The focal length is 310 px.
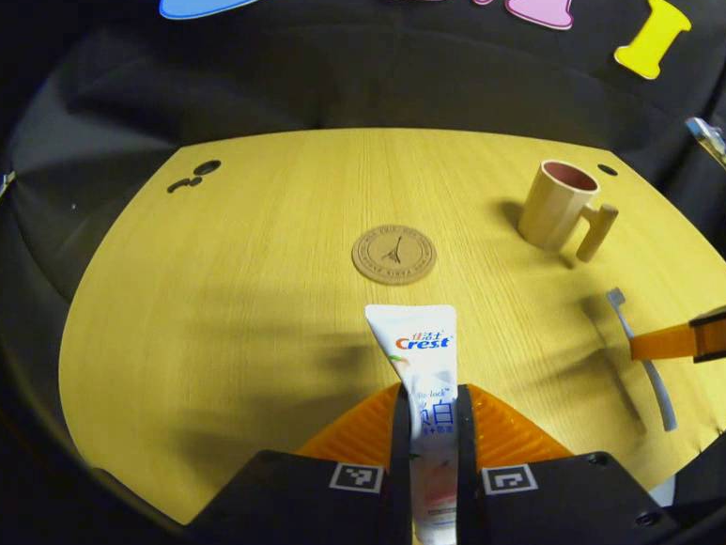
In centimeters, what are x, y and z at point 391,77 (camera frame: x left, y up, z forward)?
(-2.5, 38.3, 42.3)

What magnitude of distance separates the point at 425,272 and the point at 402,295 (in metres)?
0.040

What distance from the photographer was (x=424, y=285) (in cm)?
29.7

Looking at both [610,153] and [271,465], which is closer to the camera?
[271,465]

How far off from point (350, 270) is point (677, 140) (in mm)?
977

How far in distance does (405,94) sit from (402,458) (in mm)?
577

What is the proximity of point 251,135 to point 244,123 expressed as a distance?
43 mm

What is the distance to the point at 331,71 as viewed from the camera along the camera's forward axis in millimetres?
408

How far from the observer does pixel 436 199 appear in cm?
39.0

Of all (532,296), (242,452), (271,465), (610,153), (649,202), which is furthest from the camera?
(610,153)

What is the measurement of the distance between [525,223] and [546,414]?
25.6cm

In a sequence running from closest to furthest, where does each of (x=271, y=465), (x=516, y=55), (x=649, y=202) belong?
(x=271, y=465), (x=516, y=55), (x=649, y=202)

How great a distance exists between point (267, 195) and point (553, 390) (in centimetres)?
43.3

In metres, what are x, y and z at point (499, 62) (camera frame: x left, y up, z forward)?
(-0.212, 0.430, 0.371)

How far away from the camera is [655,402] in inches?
6.50

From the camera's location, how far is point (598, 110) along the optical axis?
0.417 metres

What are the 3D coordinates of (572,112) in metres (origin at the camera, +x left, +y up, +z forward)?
(-0.421, 0.396, 0.438)

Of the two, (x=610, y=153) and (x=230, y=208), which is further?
(x=610, y=153)

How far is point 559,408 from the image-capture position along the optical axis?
7.66 inches

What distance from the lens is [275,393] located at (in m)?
0.228

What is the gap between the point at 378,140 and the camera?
1.672 ft

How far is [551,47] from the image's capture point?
0.315m
